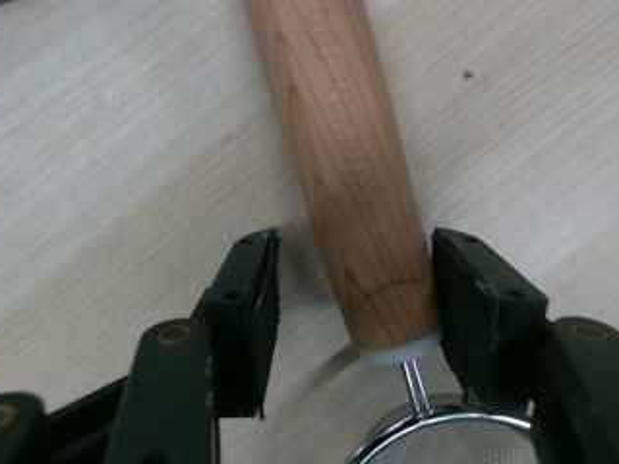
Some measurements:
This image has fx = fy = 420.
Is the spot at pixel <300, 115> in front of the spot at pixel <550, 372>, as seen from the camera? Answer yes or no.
no
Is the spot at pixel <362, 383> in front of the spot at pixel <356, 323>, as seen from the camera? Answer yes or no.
no
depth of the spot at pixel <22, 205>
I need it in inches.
about 4.0 in
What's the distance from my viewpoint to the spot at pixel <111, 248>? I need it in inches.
about 4.2 in
